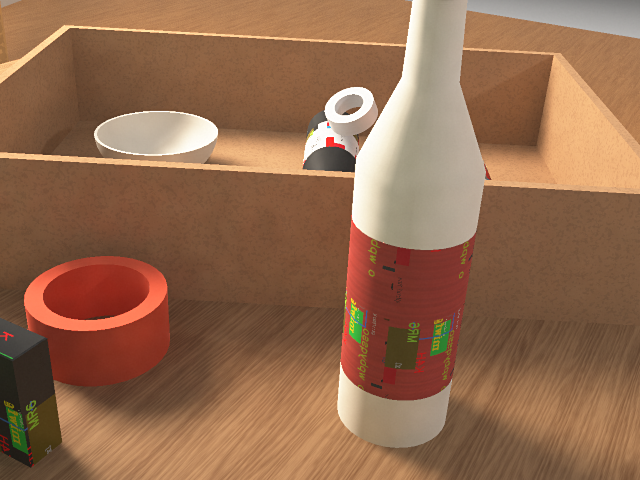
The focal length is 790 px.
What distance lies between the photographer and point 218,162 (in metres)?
0.91

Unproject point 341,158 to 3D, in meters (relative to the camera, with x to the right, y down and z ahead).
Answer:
(0.021, -0.081, 0.788)

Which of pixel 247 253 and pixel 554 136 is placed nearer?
pixel 247 253

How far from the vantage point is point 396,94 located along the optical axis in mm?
439

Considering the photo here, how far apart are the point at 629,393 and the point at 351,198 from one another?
0.826ft

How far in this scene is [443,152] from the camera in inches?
16.92

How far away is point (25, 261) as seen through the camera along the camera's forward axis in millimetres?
649

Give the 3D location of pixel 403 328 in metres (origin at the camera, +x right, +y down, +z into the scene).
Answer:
(0.050, 0.053, 0.475)

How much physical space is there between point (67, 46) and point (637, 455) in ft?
2.49

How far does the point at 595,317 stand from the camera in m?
0.66

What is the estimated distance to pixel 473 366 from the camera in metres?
0.60

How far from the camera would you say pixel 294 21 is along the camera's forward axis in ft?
14.75

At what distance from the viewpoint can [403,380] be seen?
0.49m

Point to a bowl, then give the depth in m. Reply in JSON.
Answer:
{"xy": [157, 137], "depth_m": 0.915}

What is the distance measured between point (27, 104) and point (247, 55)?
26.6 cm

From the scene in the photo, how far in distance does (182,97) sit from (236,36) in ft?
0.34

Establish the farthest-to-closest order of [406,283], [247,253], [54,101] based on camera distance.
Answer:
[54,101]
[247,253]
[406,283]

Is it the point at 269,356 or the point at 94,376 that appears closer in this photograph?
the point at 94,376
